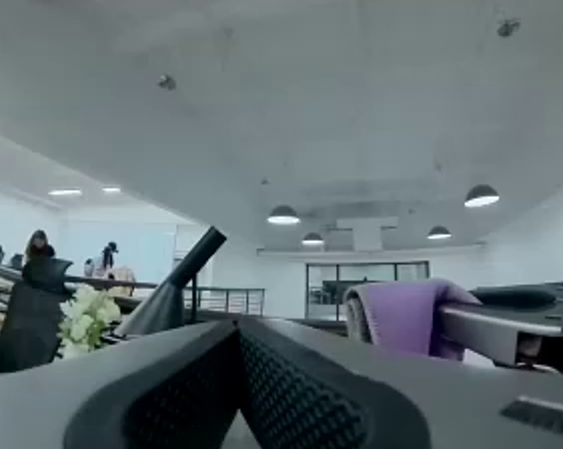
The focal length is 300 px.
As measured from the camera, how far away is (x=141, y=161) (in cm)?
361.6

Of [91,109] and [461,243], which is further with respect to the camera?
[461,243]

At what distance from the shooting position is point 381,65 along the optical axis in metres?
3.120

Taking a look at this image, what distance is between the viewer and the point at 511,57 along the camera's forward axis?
2760 mm

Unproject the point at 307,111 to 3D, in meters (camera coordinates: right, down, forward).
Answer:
(0.385, -1.551, 4.002)

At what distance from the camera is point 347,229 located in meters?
7.102

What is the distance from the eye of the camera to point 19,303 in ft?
4.078

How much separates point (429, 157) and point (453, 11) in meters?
2.965

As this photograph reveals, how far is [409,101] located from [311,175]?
2.538 metres

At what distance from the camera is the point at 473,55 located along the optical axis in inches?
111.77

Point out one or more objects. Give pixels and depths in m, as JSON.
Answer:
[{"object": "lamp", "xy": [191, 259], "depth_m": 0.626}, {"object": "cloth", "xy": [409, 315], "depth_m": 0.213}]

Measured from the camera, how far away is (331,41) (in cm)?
281.3

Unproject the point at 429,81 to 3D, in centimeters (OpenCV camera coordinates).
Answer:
(186.7, -168.0, 331.3)

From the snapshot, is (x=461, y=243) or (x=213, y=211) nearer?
(x=213, y=211)

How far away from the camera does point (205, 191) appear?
5.063 meters

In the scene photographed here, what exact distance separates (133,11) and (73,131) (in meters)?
1.408

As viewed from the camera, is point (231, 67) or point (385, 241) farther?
point (385, 241)

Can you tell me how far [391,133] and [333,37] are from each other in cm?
208.2
